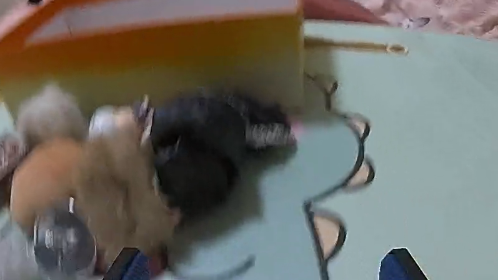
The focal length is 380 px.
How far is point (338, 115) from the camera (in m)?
0.235
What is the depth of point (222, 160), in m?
0.162
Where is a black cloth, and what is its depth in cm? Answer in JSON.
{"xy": [203, 134], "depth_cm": 15.6}
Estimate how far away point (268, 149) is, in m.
0.216
